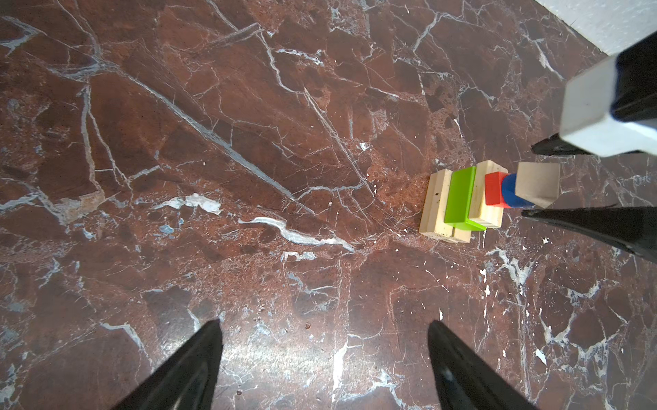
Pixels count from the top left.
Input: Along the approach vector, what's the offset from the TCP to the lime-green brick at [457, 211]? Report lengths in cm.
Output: 16.1 cm
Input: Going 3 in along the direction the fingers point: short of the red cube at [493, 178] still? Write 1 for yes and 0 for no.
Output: 1
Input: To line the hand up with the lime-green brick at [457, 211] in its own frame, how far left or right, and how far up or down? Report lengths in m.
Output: 0.146 m right, 0.032 m down
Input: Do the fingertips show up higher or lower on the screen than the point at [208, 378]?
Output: higher
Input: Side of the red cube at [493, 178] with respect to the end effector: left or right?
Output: right
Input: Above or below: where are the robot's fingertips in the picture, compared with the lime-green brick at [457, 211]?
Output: below
